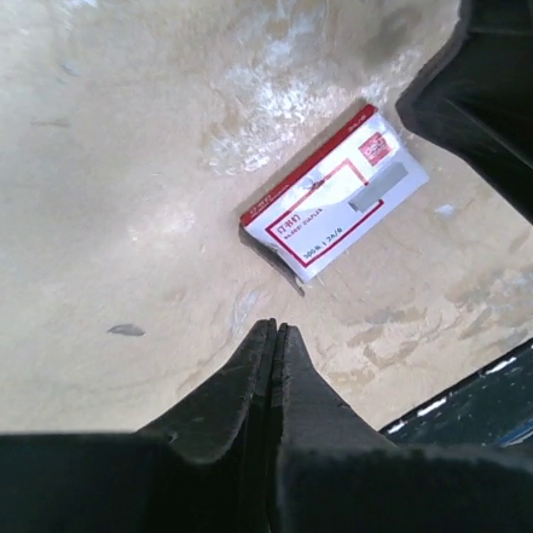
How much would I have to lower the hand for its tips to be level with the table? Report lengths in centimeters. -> 7.5
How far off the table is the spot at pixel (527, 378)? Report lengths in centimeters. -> 0.0
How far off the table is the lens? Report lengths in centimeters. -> 19.3
